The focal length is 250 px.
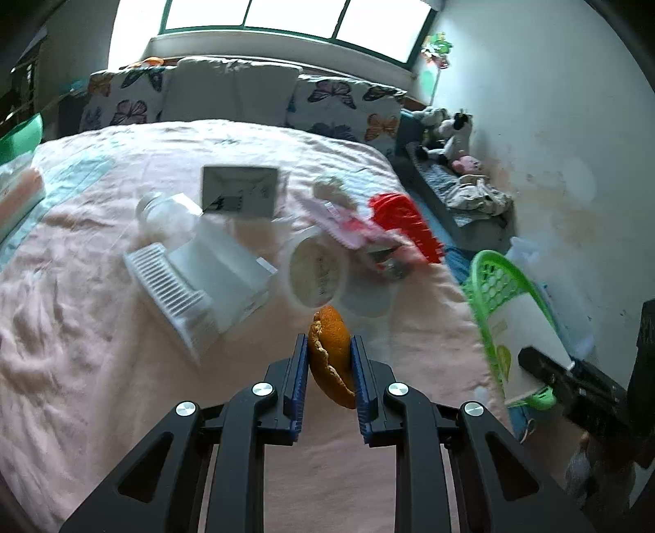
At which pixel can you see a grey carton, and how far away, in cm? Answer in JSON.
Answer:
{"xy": [242, 191], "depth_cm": 18.0}

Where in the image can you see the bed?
(82, 328)

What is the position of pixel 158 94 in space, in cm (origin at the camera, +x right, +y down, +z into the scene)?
(-74.5, -81.8, 69.5)

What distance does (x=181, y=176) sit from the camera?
0.919 feet

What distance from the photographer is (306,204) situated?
21.1 cm

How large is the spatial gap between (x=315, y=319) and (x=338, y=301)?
0.104 m

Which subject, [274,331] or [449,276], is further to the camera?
[449,276]

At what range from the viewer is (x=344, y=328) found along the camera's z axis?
4.72 inches

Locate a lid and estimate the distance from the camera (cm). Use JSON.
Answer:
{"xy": [315, 271], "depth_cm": 19.7}

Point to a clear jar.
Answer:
(168,213)

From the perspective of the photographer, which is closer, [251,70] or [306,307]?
[306,307]

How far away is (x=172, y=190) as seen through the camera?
256 mm

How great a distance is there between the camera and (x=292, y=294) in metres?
0.177

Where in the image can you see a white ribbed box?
(197, 279)

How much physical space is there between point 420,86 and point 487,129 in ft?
2.456

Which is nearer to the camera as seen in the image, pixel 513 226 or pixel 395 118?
pixel 513 226

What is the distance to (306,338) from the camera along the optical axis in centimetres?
11.5

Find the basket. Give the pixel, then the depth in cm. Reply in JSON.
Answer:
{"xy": [491, 283], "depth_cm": 39.6}

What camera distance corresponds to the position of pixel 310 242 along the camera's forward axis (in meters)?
0.184

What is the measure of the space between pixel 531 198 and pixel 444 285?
3.120 ft

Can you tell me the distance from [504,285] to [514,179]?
0.833 metres

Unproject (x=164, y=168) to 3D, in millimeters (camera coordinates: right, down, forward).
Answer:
(-233, -158, 282)

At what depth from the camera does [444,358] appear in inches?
8.45
